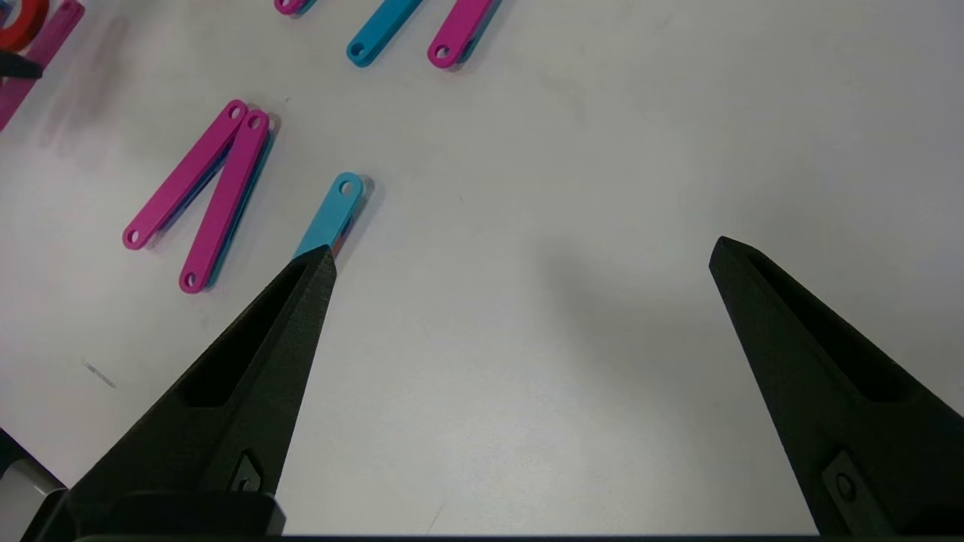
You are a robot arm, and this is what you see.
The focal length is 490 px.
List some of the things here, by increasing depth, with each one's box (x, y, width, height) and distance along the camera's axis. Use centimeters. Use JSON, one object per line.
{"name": "magenta plastic strip", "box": [428, 0, 68, 69], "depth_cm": 29.2}
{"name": "blue plastic strip", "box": [294, 172, 71, 86], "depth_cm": 29.4}
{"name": "magenta plastic strip", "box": [179, 110, 91, 184], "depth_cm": 32.1}
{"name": "magenta plastic strip", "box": [123, 100, 125, 150], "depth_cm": 33.1}

